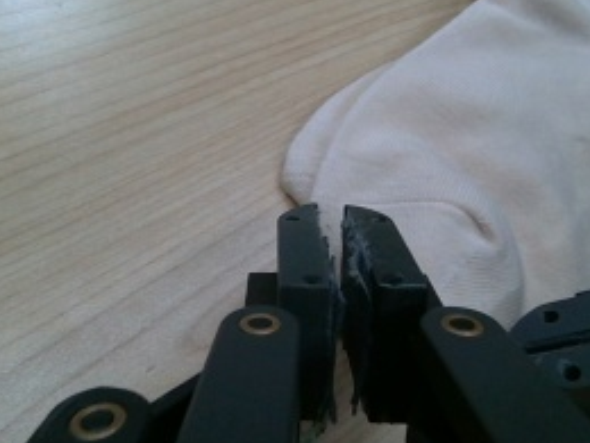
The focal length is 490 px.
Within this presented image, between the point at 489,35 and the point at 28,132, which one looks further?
the point at 489,35

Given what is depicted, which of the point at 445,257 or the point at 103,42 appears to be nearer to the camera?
the point at 445,257

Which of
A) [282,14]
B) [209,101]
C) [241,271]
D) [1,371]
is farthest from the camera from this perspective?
[282,14]

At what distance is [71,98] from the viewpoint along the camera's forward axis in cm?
12.1

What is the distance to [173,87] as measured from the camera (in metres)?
0.13

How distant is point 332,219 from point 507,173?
0.05 metres

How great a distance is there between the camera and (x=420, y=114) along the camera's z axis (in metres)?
0.13

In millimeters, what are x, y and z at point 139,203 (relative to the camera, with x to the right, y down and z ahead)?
(-35, -4, 111)

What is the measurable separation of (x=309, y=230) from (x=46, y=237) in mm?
56

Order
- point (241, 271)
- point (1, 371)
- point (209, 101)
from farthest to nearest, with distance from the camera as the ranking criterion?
point (209, 101)
point (241, 271)
point (1, 371)

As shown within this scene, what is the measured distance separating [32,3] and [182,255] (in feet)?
0.28

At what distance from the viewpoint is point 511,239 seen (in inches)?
4.25

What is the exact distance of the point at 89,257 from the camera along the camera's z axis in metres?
0.10

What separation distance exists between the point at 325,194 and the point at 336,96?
0.04m

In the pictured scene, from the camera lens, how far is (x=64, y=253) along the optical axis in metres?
0.10

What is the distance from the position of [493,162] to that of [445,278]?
42mm

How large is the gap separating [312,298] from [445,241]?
0.133 feet

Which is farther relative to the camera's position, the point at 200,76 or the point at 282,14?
the point at 282,14

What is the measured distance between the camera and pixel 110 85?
0.412ft

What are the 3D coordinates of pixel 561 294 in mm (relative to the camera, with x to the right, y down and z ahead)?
(59, 16, 110)

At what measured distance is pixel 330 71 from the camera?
0.15 m

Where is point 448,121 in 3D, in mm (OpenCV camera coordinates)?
(39, -25, 127)

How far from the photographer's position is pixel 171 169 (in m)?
0.12
